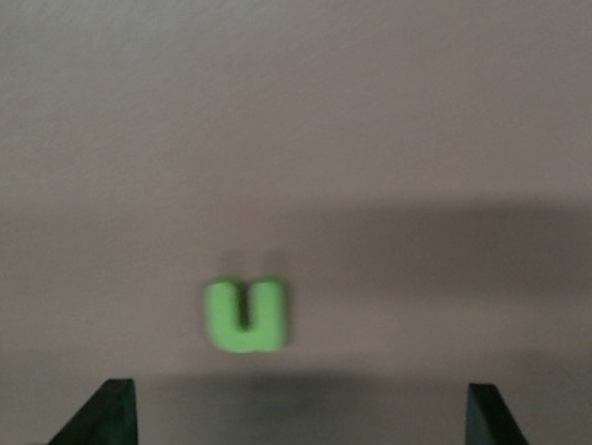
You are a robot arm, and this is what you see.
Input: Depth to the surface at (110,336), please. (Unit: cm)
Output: 19.9 cm.
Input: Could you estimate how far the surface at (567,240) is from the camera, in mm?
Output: Approximately 176 mm.
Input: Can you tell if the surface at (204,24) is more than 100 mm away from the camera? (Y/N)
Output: Y
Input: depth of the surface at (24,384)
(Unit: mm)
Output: 206 mm.
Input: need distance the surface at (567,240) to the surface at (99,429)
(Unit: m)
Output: About 0.145 m, straight-line.
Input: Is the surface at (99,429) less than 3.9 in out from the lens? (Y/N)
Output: N
